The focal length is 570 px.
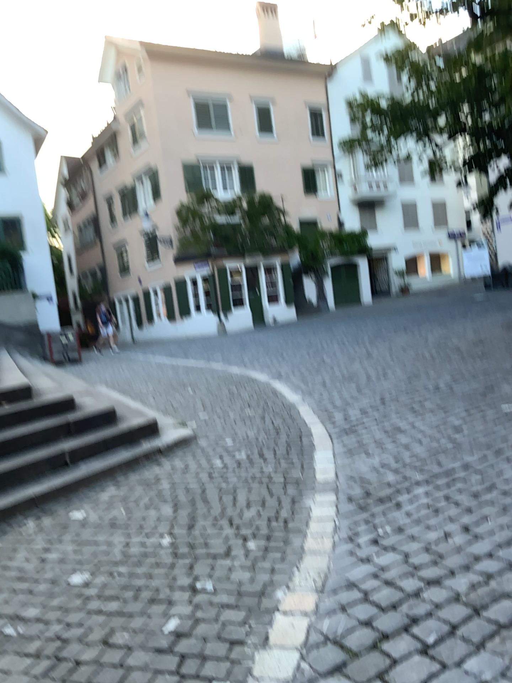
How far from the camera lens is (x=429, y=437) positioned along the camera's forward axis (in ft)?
14.7

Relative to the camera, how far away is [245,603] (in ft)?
7.82

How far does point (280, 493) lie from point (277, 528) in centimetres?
53

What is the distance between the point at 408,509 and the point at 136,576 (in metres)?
1.48

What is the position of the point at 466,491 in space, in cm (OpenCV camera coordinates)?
(123, 91, 330)

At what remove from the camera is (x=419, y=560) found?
2576 mm

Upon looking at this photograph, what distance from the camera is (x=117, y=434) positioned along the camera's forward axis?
4949 millimetres

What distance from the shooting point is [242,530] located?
3104 millimetres

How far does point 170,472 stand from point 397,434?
1843mm

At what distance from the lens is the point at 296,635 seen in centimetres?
214

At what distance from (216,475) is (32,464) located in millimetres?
1372

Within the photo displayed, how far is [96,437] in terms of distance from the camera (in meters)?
4.84

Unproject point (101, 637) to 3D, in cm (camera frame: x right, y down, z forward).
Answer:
(-60, 119, 224)

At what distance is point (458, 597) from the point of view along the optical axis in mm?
2238

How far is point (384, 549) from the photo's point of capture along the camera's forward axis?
2.72 m

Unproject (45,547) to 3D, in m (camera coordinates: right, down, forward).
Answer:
(-1.16, 1.18, 3.15)

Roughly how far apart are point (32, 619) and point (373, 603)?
4.73 feet
